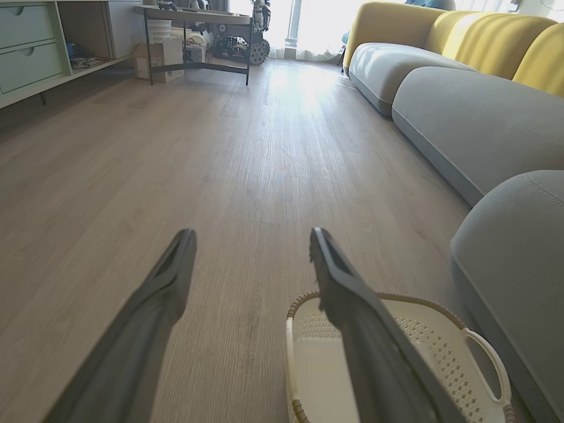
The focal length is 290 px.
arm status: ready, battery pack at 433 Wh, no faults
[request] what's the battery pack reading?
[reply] 433 Wh
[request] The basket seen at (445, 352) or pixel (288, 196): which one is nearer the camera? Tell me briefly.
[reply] That would be the basket seen at (445, 352).
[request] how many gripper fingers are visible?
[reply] Two gripper fingers are visible.
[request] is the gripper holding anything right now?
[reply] No, there is nothing gripped between the fingers.
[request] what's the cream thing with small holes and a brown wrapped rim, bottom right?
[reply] It's a basket with a loop handle.
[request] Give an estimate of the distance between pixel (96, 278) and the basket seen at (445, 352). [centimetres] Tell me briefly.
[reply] roughly 73.0 cm
